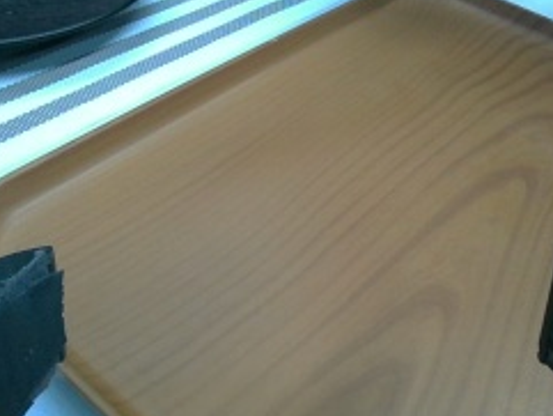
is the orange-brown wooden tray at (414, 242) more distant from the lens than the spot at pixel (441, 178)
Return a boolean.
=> false
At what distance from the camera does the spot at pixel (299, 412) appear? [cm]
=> ~14.5 centimetres
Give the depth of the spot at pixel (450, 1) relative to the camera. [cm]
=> ~37.9 centimetres
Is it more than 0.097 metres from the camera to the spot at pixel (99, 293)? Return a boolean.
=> true
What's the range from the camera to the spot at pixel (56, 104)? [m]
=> ~0.229 metres
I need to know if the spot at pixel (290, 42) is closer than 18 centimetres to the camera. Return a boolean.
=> false
